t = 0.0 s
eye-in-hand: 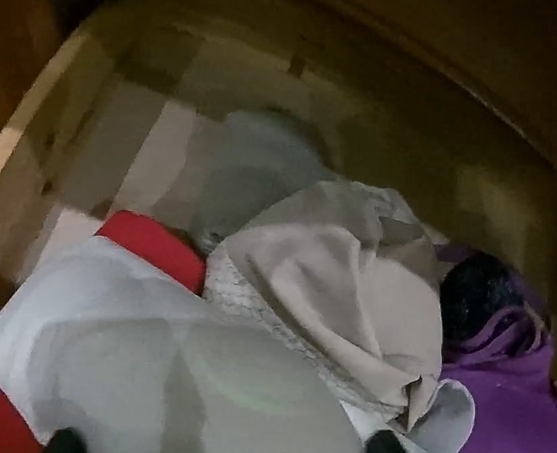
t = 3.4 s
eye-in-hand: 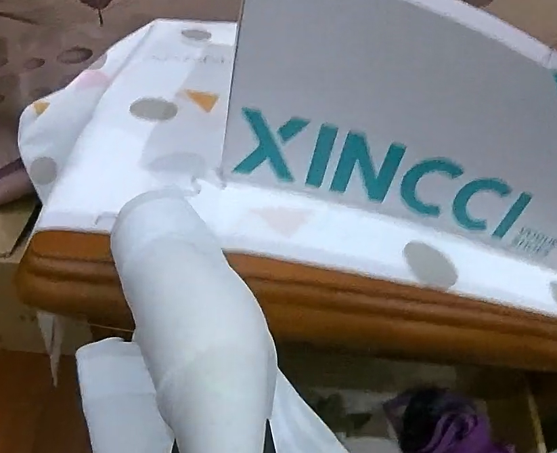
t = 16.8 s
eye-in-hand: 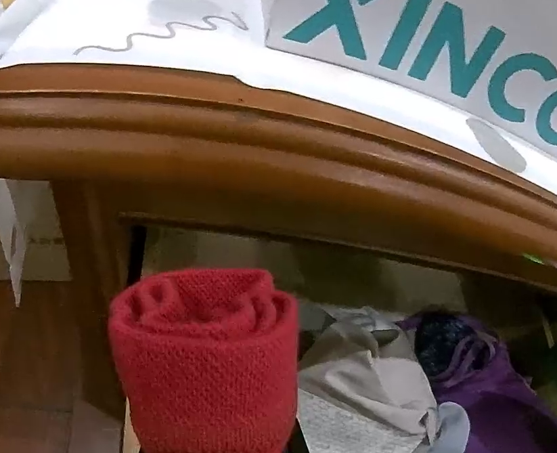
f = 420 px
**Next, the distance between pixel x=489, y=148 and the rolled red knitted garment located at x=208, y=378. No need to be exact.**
about 142 mm

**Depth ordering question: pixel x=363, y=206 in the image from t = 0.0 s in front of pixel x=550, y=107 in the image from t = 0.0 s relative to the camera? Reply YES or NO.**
NO

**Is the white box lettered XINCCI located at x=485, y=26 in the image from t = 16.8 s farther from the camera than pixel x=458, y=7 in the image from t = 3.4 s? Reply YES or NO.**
NO

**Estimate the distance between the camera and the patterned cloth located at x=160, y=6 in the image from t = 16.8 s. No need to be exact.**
about 153 mm

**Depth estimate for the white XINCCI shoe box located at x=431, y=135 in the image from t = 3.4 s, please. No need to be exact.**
about 191 mm

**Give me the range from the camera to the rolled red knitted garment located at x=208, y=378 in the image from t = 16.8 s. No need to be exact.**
about 73 mm

